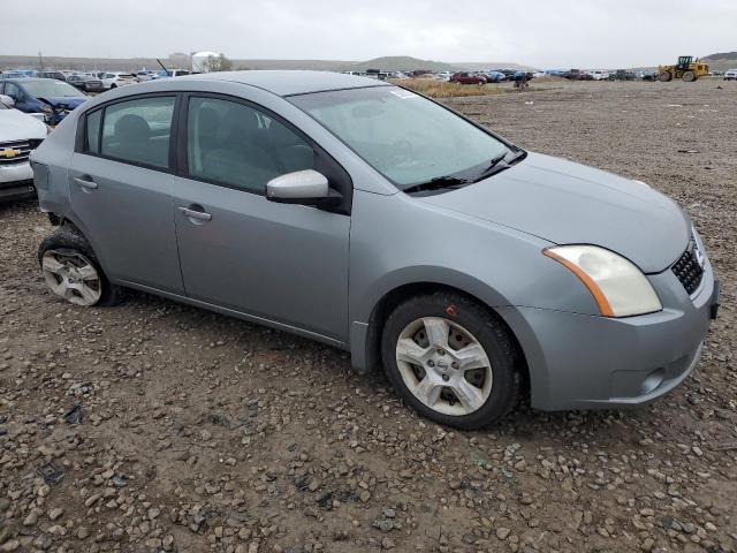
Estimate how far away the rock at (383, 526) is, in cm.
235.7
